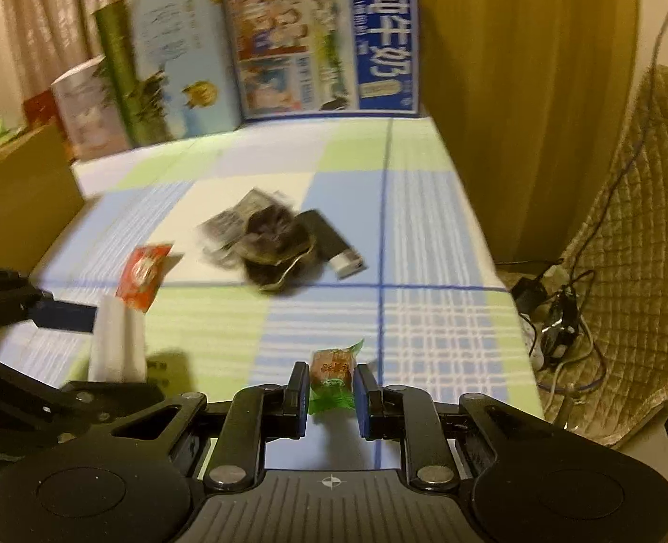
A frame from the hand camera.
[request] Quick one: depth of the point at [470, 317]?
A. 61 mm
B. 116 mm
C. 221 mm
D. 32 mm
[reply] C
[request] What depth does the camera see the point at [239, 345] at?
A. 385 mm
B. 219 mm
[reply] B
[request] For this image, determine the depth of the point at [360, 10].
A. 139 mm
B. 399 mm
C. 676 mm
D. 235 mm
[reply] B
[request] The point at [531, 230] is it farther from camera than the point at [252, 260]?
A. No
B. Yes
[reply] B
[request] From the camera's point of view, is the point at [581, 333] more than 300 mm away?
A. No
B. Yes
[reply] B
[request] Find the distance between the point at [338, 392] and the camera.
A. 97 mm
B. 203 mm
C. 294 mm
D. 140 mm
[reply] D
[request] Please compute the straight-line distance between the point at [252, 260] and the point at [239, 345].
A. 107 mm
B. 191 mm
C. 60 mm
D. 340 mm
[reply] C
